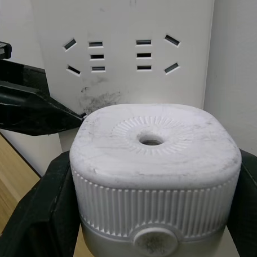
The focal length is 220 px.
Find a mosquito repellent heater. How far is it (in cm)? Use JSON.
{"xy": [154, 174], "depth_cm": 6.0}
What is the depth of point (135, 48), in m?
0.106
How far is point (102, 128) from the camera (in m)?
0.083
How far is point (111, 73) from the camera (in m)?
0.113
